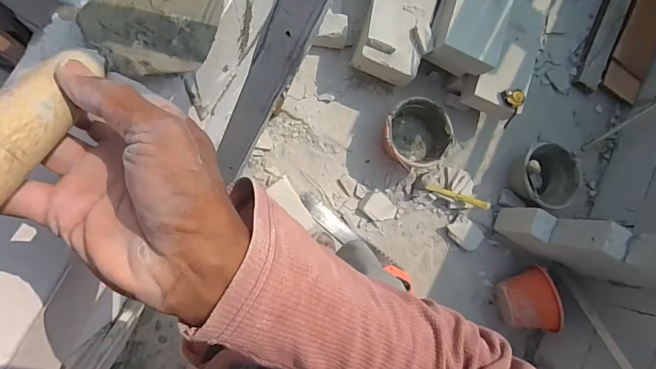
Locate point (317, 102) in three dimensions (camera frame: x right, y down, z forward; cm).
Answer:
(-3.7, -28.9, 135.7)

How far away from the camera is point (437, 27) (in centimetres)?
126.8

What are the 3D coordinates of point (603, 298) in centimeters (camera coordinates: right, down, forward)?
(91.2, 37.5, 127.7)

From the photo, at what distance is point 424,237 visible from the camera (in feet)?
4.720

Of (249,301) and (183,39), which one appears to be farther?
(183,39)

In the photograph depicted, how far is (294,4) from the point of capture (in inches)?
10.00

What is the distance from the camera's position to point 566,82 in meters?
1.564

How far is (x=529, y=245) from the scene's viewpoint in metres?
1.339

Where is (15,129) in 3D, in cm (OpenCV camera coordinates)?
(-14.2, -2.5, 17.6)

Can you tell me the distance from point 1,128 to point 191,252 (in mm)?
99

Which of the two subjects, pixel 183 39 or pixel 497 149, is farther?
pixel 497 149

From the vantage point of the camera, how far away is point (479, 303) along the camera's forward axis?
4.765 feet

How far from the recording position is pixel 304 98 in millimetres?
1342

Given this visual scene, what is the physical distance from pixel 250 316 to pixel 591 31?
6.341 feet

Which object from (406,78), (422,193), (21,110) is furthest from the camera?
(422,193)

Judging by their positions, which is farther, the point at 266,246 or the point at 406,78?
the point at 406,78

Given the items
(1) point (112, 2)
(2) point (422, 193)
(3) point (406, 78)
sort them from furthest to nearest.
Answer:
1. (2) point (422, 193)
2. (3) point (406, 78)
3. (1) point (112, 2)

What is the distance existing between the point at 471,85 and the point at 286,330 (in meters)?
1.320

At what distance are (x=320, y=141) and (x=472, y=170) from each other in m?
0.611

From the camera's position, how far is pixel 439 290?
4.737ft

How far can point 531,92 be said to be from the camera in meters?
1.580

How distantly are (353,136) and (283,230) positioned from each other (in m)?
1.182

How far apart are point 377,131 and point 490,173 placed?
1.567ft
